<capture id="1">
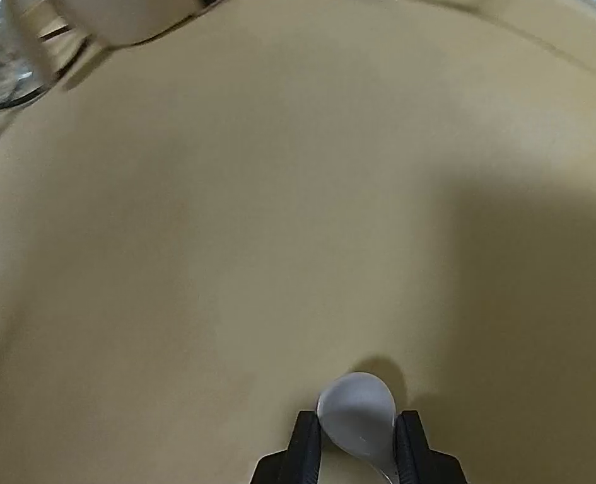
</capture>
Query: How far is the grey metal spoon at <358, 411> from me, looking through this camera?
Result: 11.2 cm
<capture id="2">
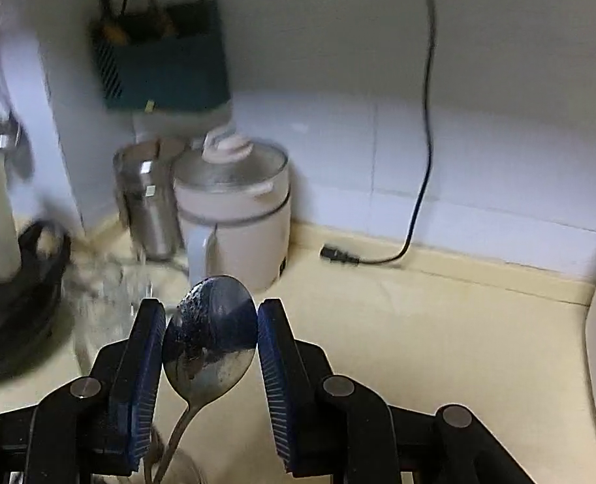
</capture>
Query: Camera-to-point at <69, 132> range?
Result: 56.1 cm
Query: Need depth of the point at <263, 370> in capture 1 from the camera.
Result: 12.9 cm
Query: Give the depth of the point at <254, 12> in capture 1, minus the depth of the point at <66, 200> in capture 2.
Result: -36.4 cm
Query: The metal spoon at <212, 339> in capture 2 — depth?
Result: 11.4 cm
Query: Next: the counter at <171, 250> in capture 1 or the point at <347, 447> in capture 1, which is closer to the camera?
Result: The point at <347, 447> in capture 1
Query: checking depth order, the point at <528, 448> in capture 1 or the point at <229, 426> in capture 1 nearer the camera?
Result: The point at <528, 448> in capture 1
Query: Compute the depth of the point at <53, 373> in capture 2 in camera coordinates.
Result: 44.0 cm
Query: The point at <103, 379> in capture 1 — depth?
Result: 14.1 cm
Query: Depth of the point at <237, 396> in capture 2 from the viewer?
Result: 44.2 cm
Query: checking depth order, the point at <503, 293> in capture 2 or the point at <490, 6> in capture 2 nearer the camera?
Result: The point at <490, 6> in capture 2
